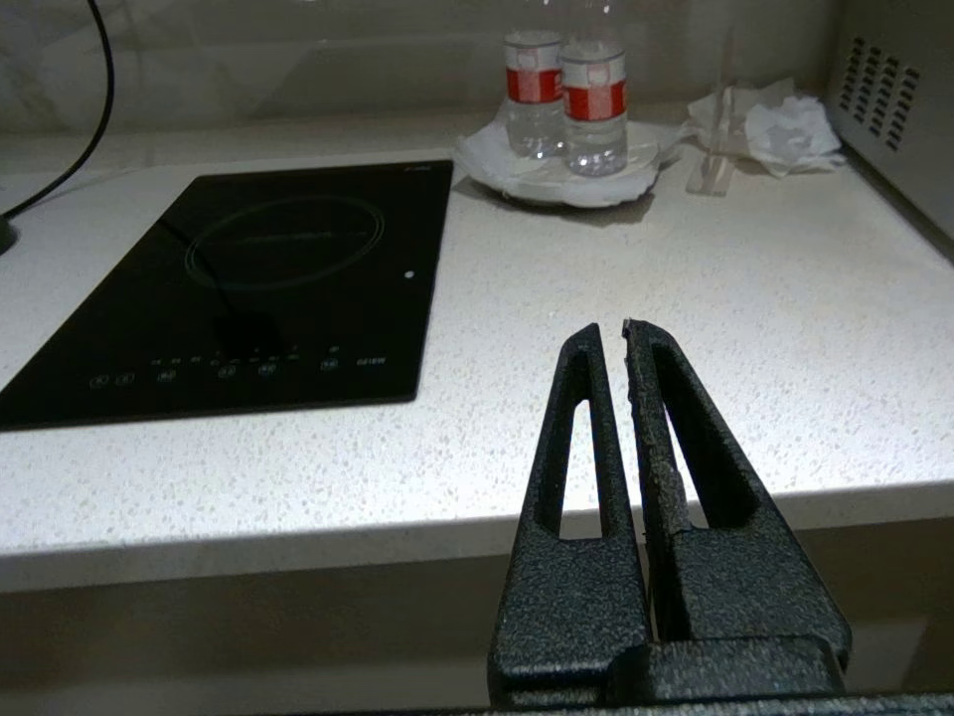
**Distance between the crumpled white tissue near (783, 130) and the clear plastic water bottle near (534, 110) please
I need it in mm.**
288 mm

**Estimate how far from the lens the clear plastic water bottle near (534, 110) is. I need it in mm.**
683 mm

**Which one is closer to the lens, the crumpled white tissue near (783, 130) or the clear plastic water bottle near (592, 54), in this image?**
The clear plastic water bottle

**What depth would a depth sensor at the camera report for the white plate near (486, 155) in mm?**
692 mm

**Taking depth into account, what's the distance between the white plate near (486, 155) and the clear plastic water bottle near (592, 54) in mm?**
162 mm

